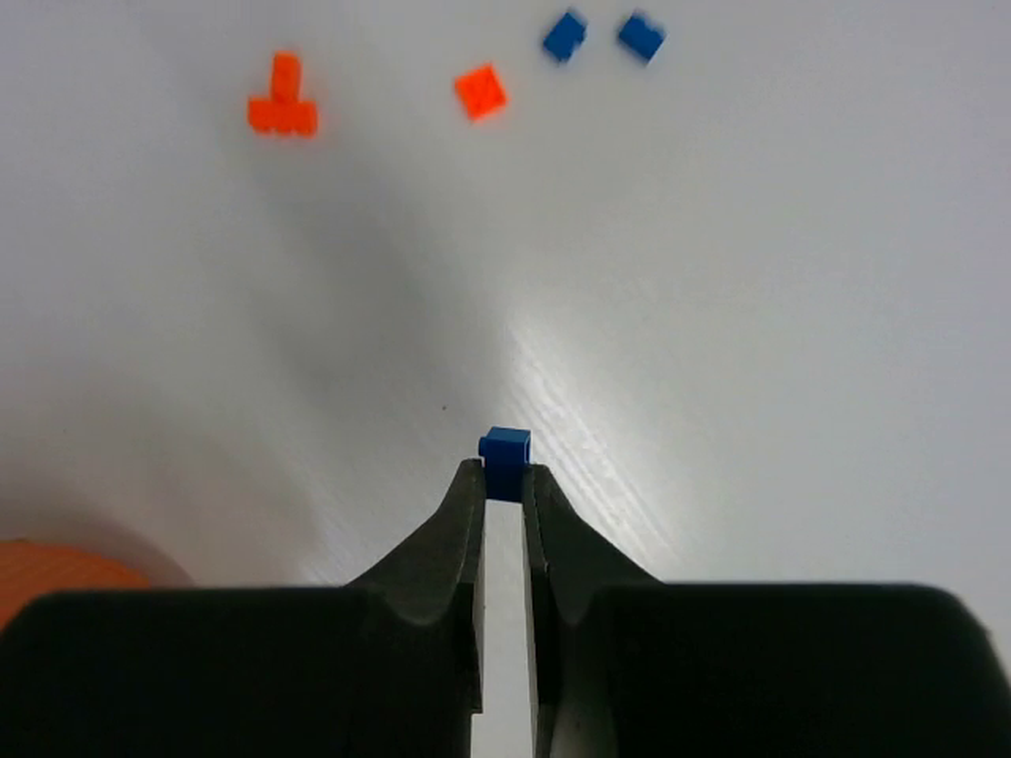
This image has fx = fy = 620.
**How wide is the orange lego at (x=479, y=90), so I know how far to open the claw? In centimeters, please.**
1.6 cm.

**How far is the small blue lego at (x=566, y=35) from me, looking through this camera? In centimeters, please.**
23.5 cm.

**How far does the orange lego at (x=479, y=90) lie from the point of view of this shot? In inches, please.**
9.4 in.

